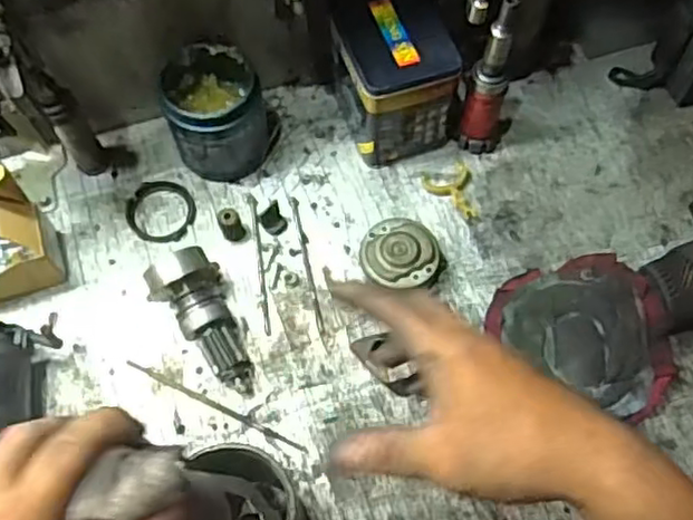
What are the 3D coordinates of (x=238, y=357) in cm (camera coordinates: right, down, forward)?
(-9.4, 8.7, 64.7)

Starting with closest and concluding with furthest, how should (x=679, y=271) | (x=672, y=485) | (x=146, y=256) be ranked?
(x=672, y=485) < (x=679, y=271) < (x=146, y=256)

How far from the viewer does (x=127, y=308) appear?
0.69 metres

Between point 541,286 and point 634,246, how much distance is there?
117 mm

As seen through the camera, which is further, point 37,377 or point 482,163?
point 482,163

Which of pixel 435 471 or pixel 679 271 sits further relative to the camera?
pixel 679 271

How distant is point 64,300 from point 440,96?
39.7 centimetres

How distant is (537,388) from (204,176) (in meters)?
0.48

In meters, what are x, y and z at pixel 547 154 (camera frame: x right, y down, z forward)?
(0.212, -0.110, 0.753)

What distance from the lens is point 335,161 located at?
754 mm

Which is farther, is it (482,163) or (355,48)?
(482,163)

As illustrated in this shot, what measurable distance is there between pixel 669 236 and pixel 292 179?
385mm

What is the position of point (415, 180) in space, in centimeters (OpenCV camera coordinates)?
(7.2, -8.0, 74.2)

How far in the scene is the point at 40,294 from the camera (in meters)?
0.70

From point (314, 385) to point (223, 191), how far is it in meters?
0.22

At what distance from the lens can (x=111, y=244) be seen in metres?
0.72

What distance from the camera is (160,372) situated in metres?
0.66

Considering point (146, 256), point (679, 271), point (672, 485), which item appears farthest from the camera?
point (146, 256)

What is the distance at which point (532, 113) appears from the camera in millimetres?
766

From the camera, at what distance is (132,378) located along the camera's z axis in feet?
2.15

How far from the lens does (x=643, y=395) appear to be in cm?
63.3

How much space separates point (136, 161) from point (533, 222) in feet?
1.34

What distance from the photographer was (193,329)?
0.64 meters
